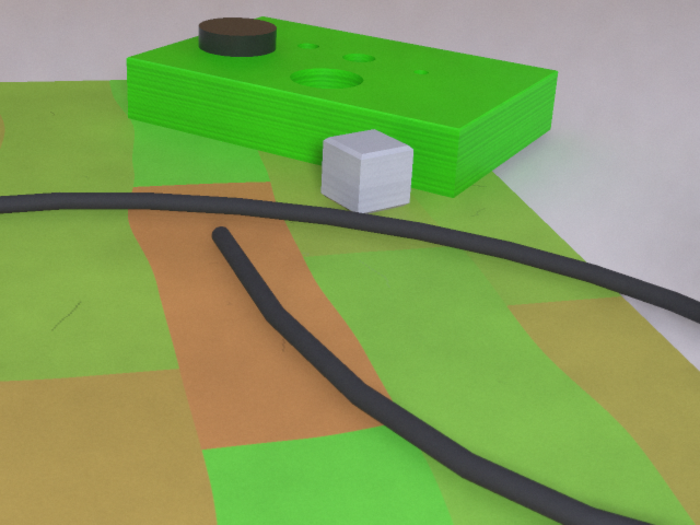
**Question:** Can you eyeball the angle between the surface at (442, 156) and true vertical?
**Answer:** About 0 deg

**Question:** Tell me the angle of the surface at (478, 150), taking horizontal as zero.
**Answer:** About 90 deg

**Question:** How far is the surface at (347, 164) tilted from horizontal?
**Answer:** About 90 deg

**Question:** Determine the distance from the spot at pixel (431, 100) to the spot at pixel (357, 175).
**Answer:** About 6 cm

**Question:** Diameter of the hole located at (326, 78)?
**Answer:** About 3 cm

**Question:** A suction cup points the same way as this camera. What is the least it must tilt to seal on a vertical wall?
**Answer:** About 25 deg

